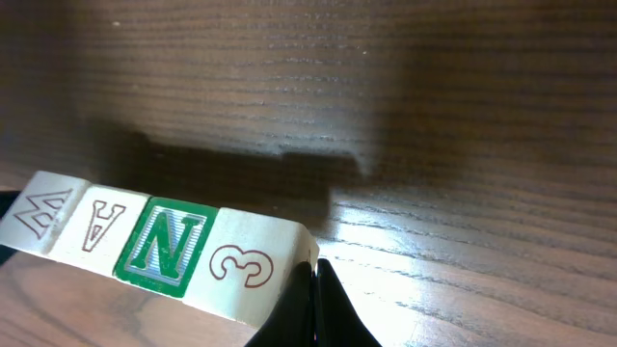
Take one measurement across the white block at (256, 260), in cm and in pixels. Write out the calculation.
Physical size ≈ 3.0 cm
Endpoints: (234, 319), (273, 218)
Size in pixels = √((273 − 234)² + (319 − 218)²) = 108 px
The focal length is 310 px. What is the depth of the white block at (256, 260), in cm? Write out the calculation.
Depth = focal length × physical size / size in pixels = 310 × 3.0 / 108 = 8.6 cm
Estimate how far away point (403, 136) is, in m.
0.110
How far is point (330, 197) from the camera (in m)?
0.123
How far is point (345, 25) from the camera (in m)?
0.107
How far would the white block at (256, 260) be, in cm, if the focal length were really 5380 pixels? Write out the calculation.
Depth = focal length × physical size / size in pixels = 5380 × 3.0 / 108 = 149.4 cm
